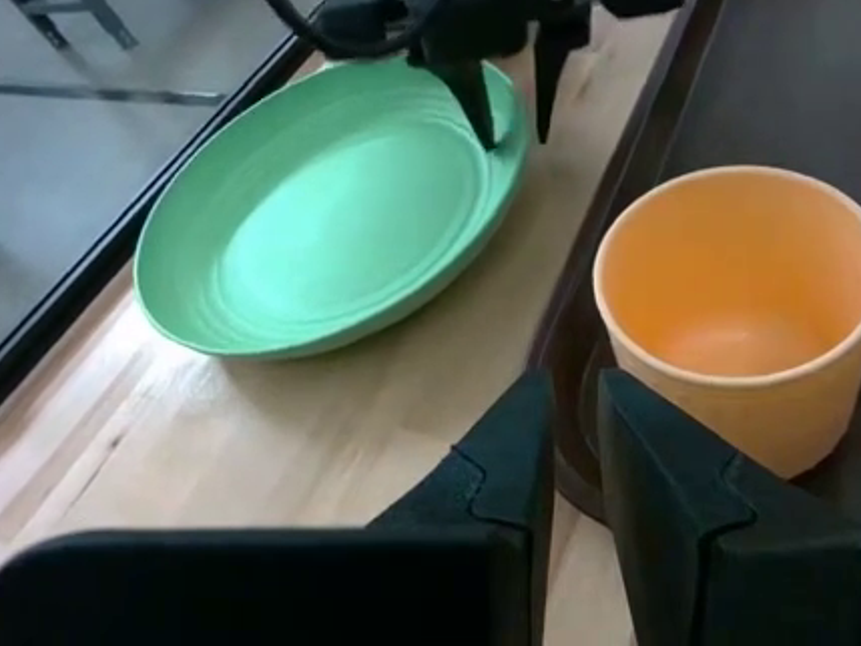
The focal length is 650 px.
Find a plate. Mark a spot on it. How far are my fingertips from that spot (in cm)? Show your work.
Where the fingertips would meet: at (583, 404), depth ≈ 11.0 cm
Plate: at (328, 213), depth ≈ 42.5 cm
Forward = object depth - fingertip depth = 42.5 - 11.0 = 31.5 cm
Right of the fingertips ≈ -13.7 cm
Down from the fingertips ≈ -6.9 cm
Straight-line distance = √(forward² + right² + down²) = √(31.5² + (-13.7)² + (-6.9)²) = 35.0 cm
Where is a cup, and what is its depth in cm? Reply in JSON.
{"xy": [743, 263], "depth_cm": 24.4}
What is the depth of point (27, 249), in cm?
243.7
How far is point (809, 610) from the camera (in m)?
0.044
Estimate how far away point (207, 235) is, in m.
0.416
